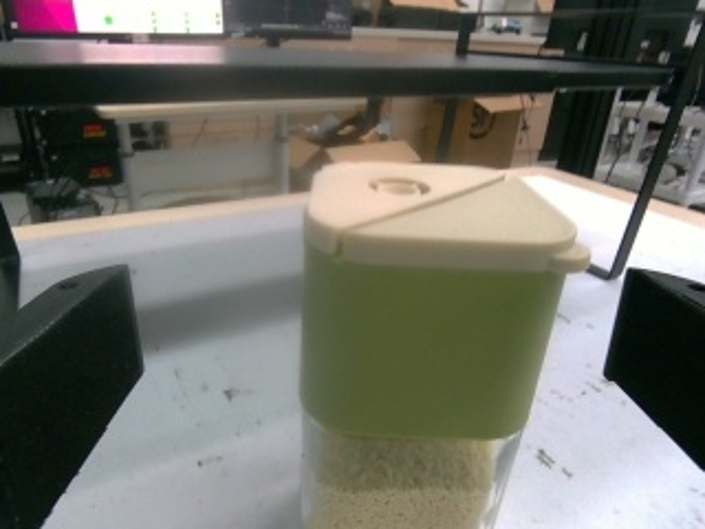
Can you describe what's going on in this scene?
A clear and green container with a cream lid stands on a pale tabletop between two black gripper jaws, with small pale grains visible in its lower part. Behind it is a black raised shelf with screens visible above it. The background is a cluttered room with cardboard boxes, tables and equipment.
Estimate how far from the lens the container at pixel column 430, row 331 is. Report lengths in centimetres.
10.5 cm
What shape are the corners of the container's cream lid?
Rounded
